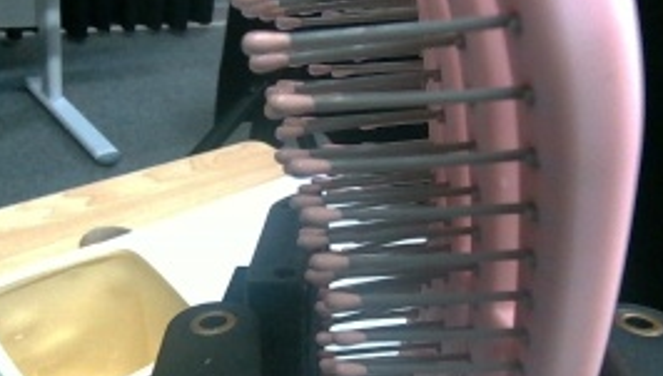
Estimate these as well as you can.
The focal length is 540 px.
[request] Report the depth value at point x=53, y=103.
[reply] 1.65 m
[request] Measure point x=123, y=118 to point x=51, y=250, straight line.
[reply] 1.43 m
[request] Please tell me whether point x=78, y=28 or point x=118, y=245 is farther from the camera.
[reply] point x=78, y=28
